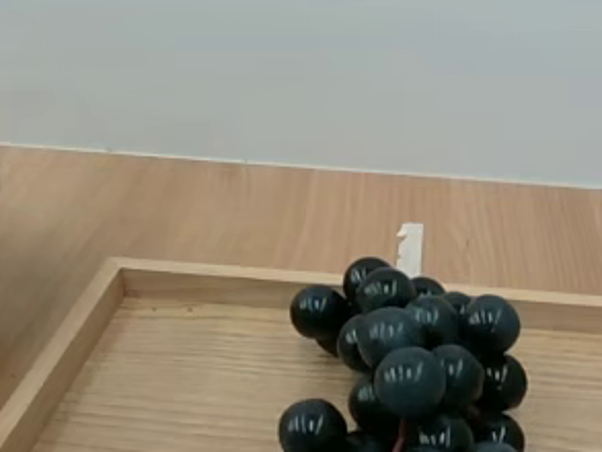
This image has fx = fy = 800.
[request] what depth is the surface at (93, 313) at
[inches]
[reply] ~13.3 in
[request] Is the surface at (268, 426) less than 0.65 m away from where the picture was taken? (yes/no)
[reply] yes
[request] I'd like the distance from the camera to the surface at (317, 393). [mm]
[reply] ~307 mm
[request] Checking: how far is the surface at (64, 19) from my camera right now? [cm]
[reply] ~47.9 cm
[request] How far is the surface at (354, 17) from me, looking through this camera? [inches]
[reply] ~17.6 in
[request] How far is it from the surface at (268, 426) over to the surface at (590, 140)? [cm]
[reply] ~27.3 cm
